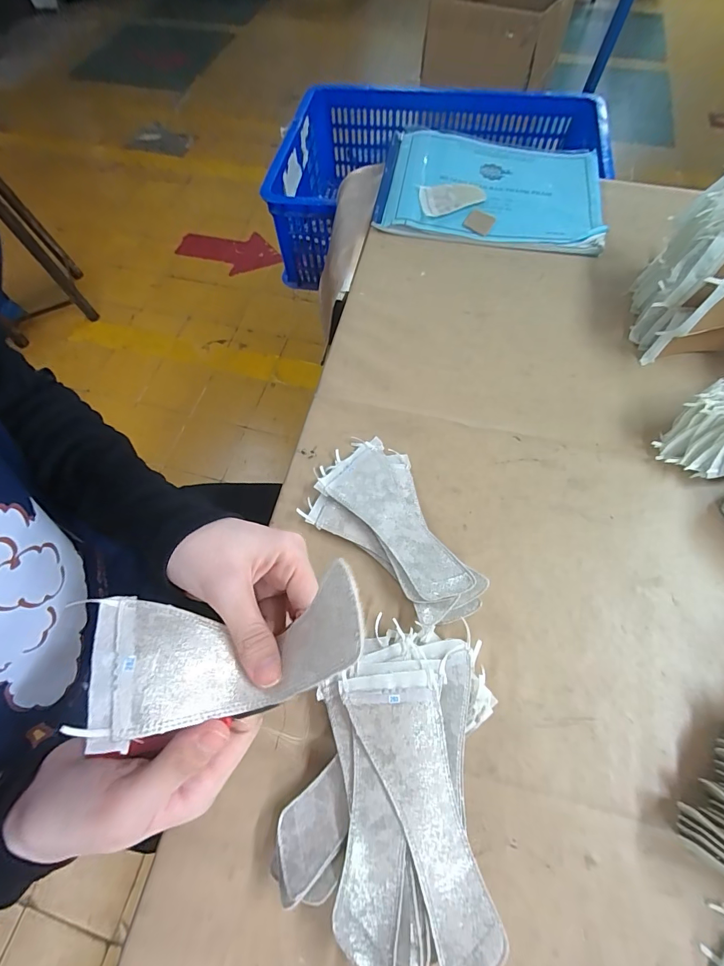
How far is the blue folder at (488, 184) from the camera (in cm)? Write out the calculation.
Edge pixels: (381, 178), (602, 207)
Physical size ≈ 30.5 cm
Size in pixels = √((602 − 381)² + (207 − 178)²) = 223 px
Focal length ≈ 400 px
Distance from the camera = focal length × physical size ÷ size in pixels = 400 × 30.5 ÷ 223 = 54.7 cm
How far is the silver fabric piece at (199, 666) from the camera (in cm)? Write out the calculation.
Edge pixels: (89, 681), (364, 635)
Physical size ≈ 13.5 cm
Size in pixels = √((364 − 89)² + (681 − 635)²) = 279 px
Distance from the camera = focal length × physical size ÷ size in pixels = 400 × 13.5 ÷ 279 = 19.4 cm
